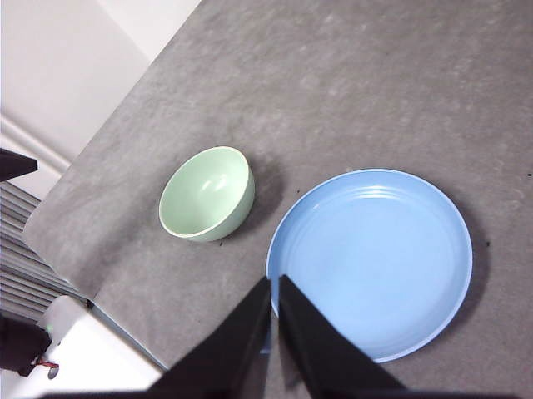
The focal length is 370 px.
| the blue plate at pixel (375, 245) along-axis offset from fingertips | 236 mm. |
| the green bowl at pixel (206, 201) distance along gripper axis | 399 mm. |
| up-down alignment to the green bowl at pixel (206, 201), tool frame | Down by 128 mm. |
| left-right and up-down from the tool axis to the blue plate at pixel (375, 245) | Right by 104 mm, down by 112 mm. |
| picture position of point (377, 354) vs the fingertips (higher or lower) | Lower. |
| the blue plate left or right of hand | Right. |
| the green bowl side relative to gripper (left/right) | Left. |
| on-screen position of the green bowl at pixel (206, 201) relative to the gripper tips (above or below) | Above. |
